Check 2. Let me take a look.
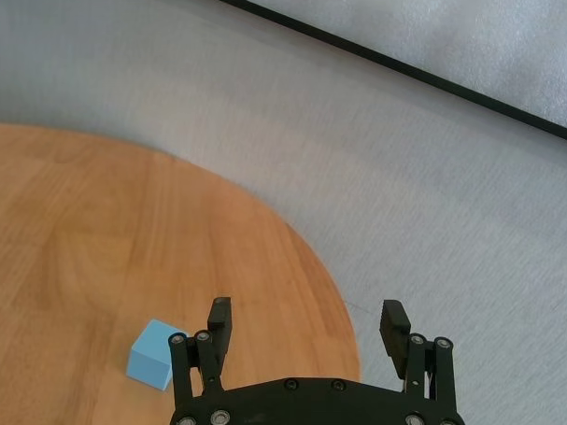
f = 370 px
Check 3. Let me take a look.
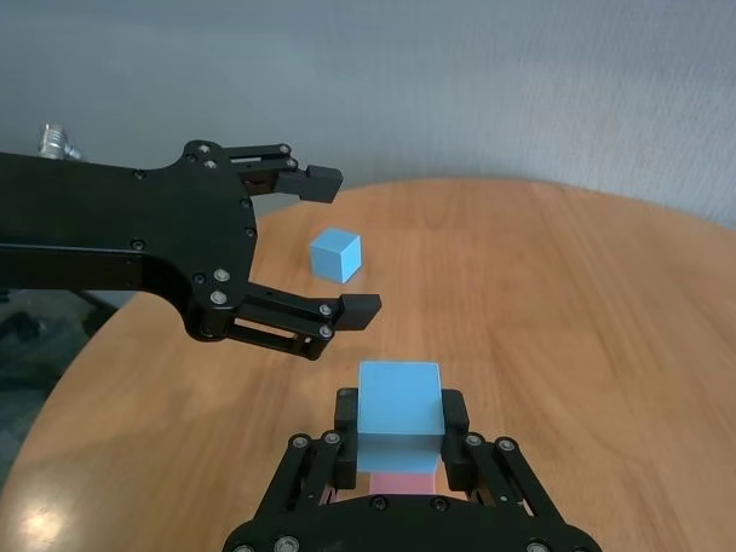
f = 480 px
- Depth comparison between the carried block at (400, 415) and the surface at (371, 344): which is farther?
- The surface at (371, 344)
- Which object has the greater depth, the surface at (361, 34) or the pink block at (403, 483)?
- The surface at (361, 34)
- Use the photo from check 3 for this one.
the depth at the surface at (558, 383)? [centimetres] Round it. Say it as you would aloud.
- Thirty centimetres
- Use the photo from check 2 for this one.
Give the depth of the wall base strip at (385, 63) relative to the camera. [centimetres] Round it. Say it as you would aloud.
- Forty-five centimetres
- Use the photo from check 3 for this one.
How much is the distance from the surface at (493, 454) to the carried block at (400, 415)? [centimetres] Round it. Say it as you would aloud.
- Three centimetres
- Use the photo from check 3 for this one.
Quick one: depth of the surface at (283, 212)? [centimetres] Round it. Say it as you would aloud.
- Forty-nine centimetres
